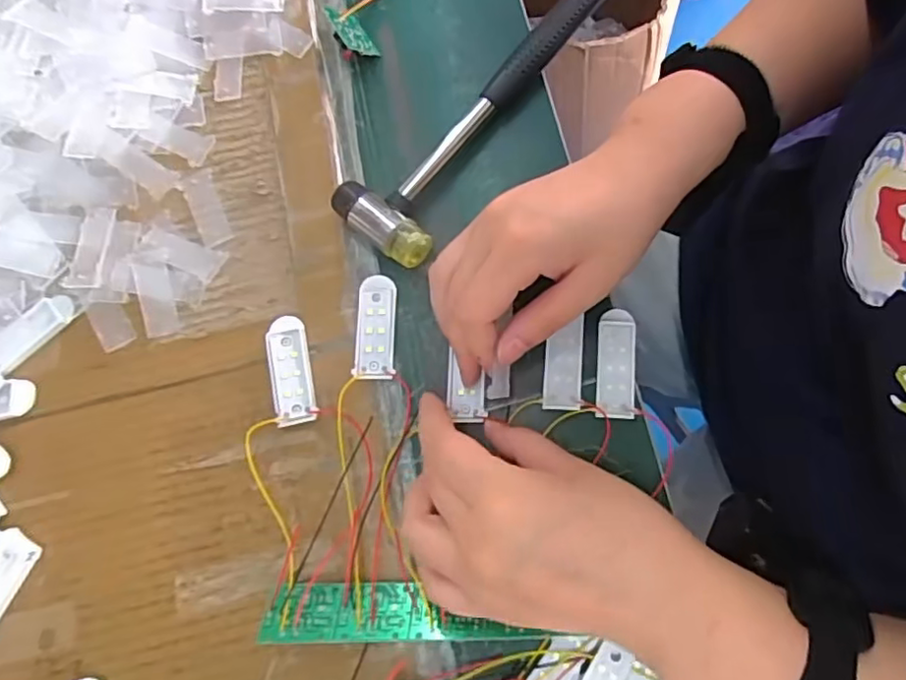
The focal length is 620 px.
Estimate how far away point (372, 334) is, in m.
0.333
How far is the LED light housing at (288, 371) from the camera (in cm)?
33.3
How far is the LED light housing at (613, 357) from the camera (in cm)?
33.0
